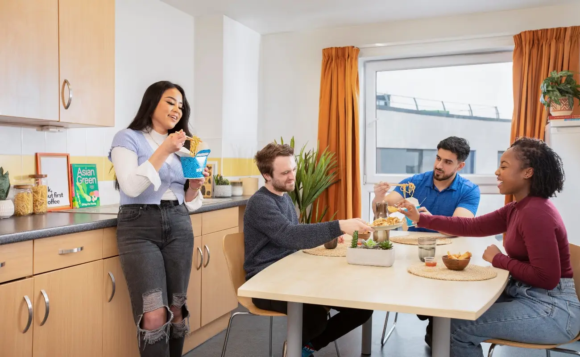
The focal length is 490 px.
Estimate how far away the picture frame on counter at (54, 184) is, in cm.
298.6
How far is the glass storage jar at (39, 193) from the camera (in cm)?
272.5
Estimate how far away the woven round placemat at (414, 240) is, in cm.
269.4
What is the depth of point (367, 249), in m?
2.07
